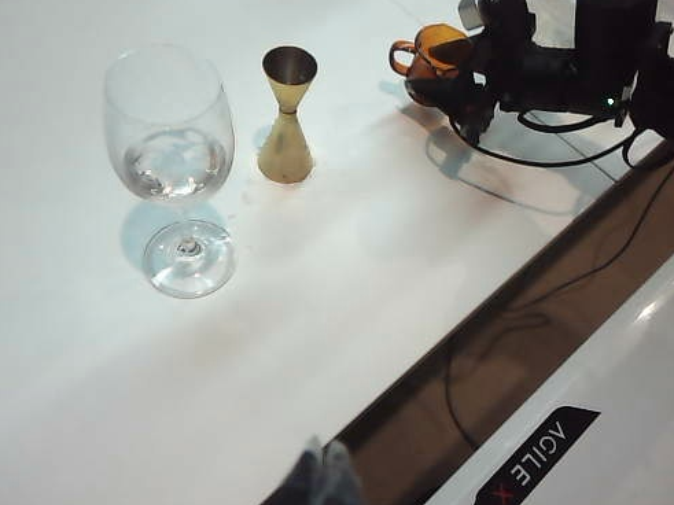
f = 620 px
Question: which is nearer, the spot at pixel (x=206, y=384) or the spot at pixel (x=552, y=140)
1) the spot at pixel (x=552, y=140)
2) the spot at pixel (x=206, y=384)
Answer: 2

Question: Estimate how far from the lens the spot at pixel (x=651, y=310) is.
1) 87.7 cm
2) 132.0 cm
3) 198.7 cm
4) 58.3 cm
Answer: 4

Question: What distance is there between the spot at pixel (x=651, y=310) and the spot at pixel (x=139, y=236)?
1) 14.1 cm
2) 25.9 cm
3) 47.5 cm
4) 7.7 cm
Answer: 3

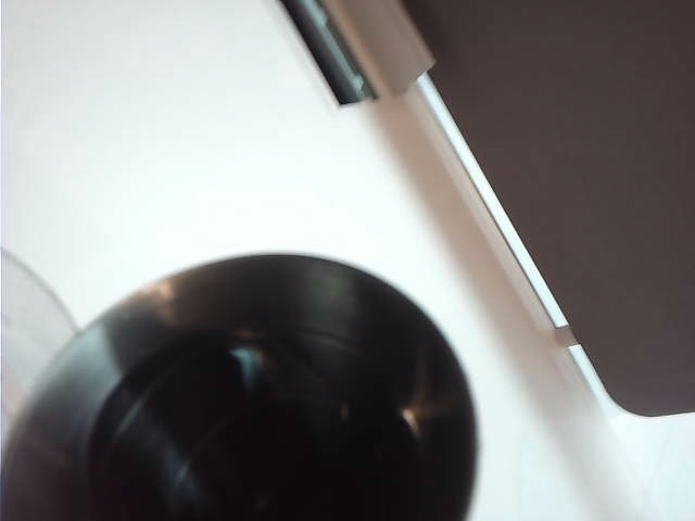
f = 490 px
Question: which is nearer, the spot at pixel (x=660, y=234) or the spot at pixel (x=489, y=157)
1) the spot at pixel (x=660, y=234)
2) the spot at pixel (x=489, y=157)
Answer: 1

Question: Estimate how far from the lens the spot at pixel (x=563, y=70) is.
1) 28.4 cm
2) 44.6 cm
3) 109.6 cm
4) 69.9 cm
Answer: 2

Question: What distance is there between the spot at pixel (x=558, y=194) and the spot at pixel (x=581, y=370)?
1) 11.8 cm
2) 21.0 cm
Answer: 2

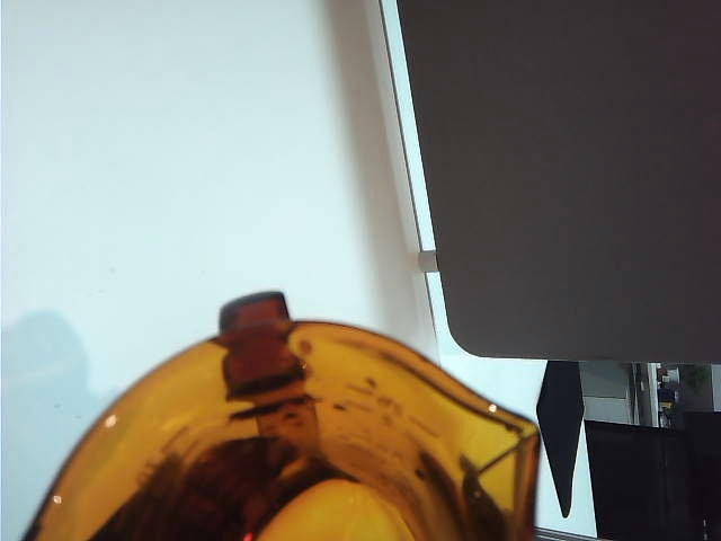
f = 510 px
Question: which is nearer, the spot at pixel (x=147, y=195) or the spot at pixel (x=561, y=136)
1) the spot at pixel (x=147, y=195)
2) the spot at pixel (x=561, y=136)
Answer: 1

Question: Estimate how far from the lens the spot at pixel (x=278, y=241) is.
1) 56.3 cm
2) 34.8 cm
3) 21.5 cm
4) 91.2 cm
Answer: 2

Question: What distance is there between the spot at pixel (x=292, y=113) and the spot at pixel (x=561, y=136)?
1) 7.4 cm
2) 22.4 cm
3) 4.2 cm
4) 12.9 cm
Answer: 2

